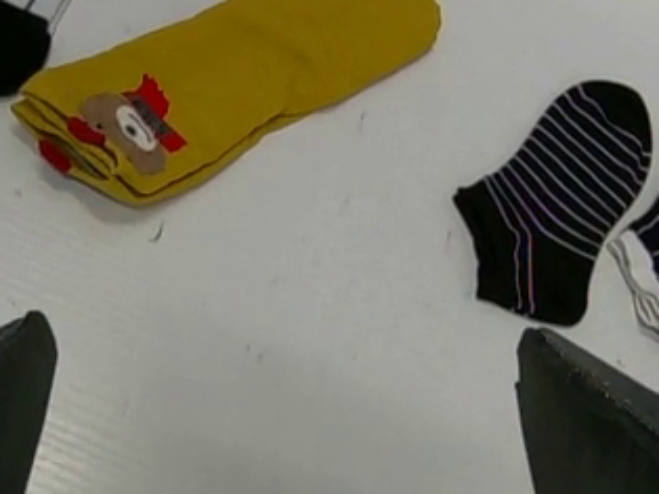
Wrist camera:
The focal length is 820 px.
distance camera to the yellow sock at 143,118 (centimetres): 42.2
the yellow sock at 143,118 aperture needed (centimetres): 7.9
